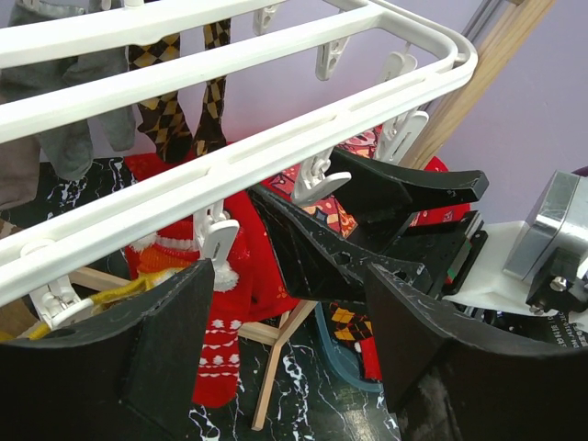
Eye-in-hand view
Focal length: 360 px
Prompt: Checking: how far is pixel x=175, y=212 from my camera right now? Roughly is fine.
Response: 5 inches

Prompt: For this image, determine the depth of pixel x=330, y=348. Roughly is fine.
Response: 22 inches

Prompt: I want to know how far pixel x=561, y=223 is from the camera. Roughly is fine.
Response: 6 inches

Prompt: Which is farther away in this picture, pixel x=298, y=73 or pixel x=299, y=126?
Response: pixel x=298, y=73

